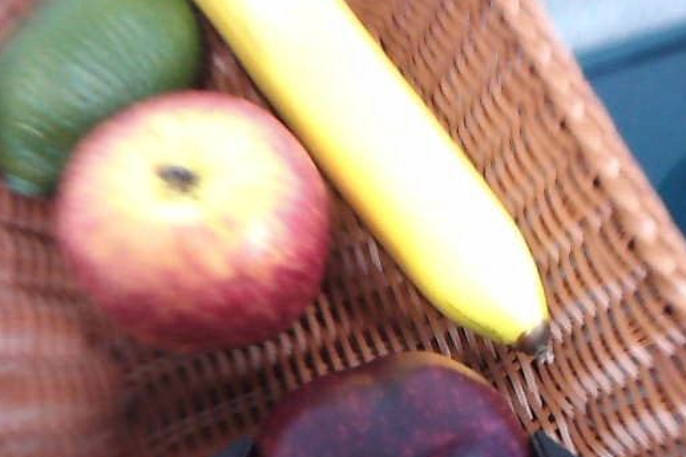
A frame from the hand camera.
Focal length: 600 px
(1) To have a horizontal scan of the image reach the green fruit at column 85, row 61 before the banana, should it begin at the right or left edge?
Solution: left
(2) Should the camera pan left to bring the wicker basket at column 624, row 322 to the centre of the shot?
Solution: no
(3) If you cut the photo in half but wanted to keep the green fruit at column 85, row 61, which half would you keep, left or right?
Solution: left
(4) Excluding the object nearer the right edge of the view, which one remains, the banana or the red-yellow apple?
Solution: the red-yellow apple
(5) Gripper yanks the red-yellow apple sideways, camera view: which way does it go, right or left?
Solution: right
